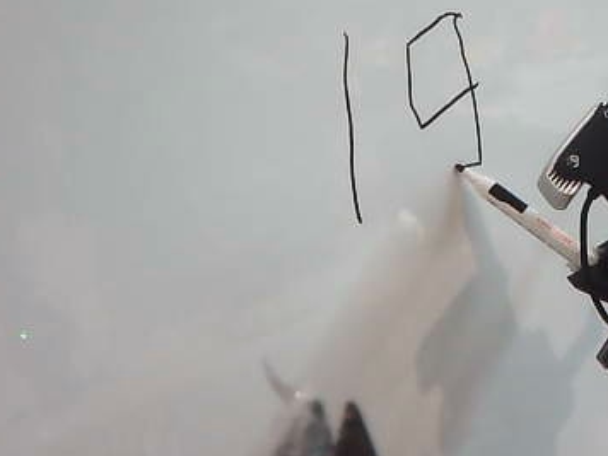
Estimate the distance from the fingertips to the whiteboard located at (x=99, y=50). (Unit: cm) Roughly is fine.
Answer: roughly 39 cm
